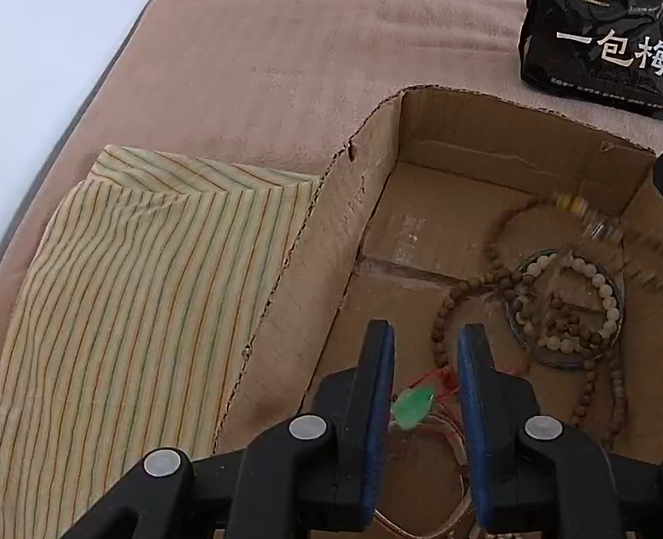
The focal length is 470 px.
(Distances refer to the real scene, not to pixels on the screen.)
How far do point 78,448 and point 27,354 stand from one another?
0.235 feet

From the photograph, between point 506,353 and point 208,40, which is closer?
point 506,353

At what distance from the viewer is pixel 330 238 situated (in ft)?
0.75

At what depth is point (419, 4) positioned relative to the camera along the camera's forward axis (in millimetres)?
421

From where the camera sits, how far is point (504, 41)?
38.6cm

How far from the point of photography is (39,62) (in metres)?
0.31

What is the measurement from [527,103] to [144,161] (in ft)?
0.98

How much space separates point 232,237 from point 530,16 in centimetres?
27.6

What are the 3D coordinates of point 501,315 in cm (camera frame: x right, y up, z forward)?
(8.8, -2.5, 23.6)

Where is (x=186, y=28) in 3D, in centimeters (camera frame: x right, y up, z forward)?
(-15.5, 23.2, 41.7)

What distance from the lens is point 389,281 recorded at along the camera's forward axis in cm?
25.3

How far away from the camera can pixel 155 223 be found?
0.29m

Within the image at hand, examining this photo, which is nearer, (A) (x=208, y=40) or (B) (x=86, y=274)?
(B) (x=86, y=274)

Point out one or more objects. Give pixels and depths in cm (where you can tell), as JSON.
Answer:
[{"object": "pale bead bracelet", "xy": [598, 305]}, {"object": "striped cloth", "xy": [128, 301], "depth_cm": 26.0}, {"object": "shallow open box", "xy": [574, 161], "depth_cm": 24.8}]

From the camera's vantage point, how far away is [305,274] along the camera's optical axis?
0.683ft

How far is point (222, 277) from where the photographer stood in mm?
264

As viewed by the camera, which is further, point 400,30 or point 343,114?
point 400,30

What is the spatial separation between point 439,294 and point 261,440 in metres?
0.18
